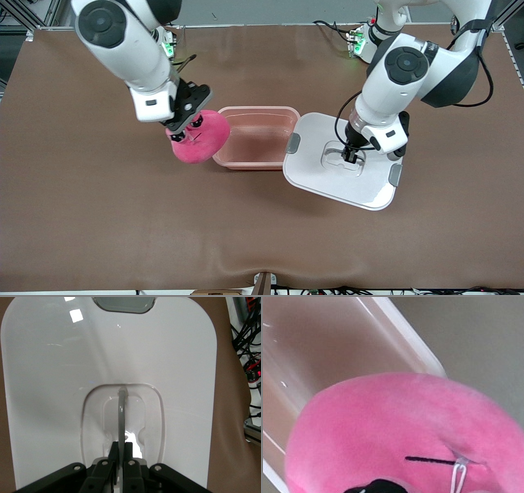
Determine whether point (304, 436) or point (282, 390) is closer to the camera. point (304, 436)
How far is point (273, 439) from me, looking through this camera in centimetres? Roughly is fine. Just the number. 48
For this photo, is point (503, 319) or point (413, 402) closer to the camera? point (413, 402)
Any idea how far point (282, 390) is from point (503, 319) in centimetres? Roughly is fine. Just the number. 33
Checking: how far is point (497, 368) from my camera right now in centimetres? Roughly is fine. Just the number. 53
